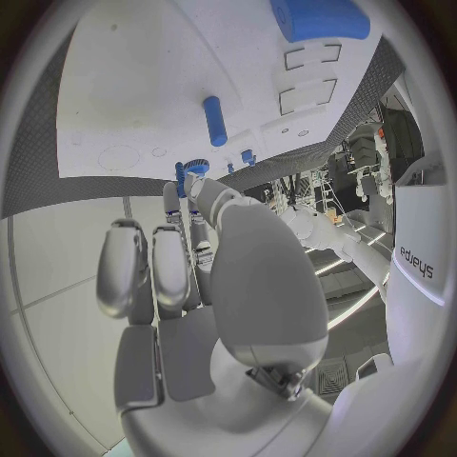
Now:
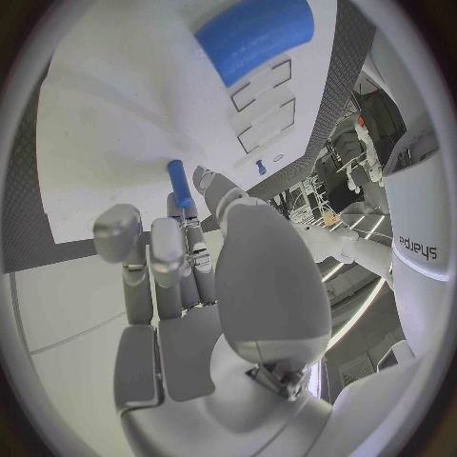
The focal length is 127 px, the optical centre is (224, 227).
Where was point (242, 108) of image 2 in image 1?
[290, 67]
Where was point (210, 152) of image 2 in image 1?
[246, 103]
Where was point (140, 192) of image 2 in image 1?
[165, 125]
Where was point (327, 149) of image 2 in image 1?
[342, 147]
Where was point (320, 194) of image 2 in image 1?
[326, 190]
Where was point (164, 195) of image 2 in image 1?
[187, 136]
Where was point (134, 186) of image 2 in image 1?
[162, 115]
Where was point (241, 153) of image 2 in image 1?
[273, 114]
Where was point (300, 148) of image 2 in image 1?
[323, 132]
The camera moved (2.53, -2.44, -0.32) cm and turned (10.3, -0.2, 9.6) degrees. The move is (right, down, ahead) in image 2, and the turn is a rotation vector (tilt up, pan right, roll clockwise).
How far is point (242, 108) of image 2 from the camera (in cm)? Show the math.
Match in image 1: (290, 67)
Lens distortion: too large to triangulate
Estimated depth ≈ 9.4 cm
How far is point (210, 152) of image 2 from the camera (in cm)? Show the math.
Match in image 1: (246, 103)
Lens distortion: too large to triangulate
Estimated depth ≈ 14.7 cm
